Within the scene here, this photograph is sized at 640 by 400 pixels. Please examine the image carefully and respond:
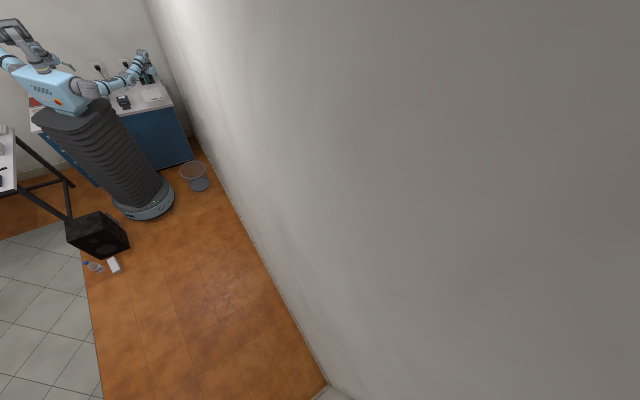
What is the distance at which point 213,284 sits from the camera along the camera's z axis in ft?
7.059

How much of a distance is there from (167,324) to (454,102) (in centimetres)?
249.7

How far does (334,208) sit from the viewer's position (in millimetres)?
553

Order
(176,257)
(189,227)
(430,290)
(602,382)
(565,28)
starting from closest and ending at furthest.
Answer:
1. (565,28)
2. (602,382)
3. (430,290)
4. (176,257)
5. (189,227)

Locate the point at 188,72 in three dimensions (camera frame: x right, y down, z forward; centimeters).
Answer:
(-91.1, -88.3, 157.9)

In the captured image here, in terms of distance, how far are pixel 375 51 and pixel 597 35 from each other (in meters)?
0.196

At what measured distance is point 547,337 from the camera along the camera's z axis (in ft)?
0.821

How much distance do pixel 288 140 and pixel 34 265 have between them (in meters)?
2.914

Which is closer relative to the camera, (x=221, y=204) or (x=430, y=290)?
(x=430, y=290)

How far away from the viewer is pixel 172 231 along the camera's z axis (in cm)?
237.3

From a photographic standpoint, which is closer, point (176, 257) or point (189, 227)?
point (176, 257)

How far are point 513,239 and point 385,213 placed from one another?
0.601 feet

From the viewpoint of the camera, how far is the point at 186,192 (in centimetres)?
265.2

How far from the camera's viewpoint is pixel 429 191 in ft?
0.996

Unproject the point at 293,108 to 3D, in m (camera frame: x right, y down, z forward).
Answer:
(-0.061, -0.211, 0.526)

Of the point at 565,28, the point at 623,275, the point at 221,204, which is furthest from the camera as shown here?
the point at 221,204

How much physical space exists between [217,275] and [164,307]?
0.473 metres

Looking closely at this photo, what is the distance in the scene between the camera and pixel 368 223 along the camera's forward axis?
45.6 cm

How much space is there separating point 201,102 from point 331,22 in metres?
1.617

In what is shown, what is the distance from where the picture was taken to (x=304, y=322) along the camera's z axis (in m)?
1.687

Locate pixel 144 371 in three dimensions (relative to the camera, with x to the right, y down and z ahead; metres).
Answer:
(-1.342, 1.311, 1.743)

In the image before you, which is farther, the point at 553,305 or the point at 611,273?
the point at 553,305

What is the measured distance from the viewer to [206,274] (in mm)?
2191
